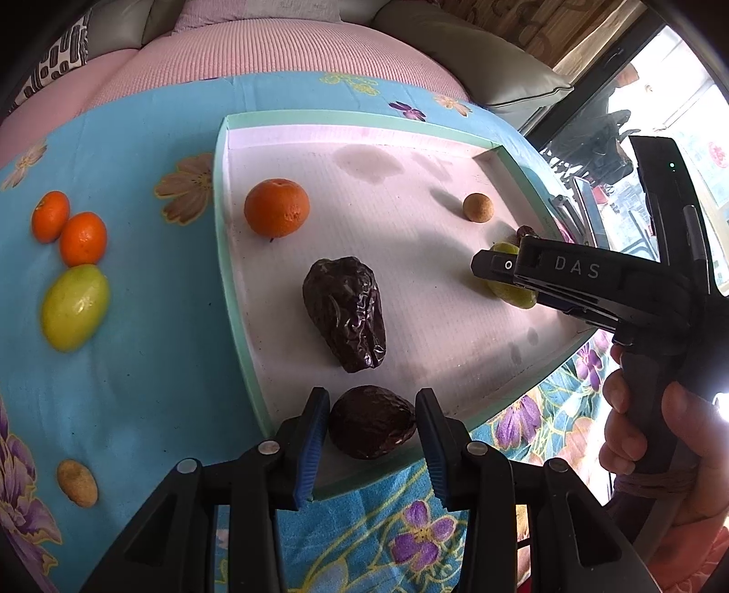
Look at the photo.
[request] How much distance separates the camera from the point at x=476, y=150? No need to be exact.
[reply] I'd say 25 cm.
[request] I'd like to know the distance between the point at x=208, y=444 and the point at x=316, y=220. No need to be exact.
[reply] The distance is about 14 cm.
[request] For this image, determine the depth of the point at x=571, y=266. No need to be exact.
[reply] About 9 cm.
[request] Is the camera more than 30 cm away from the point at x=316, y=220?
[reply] no
